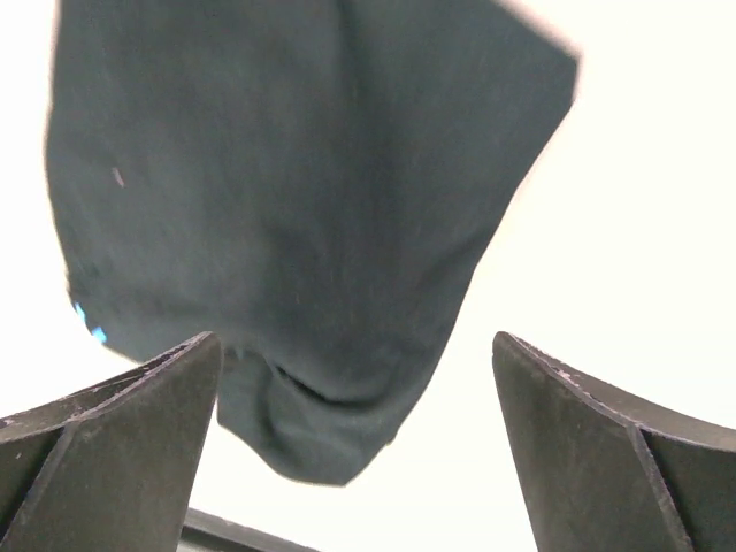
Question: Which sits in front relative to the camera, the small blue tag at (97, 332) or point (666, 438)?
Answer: point (666, 438)

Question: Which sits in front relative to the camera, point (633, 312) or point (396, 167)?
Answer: point (396, 167)

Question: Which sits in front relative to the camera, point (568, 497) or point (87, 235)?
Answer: point (568, 497)

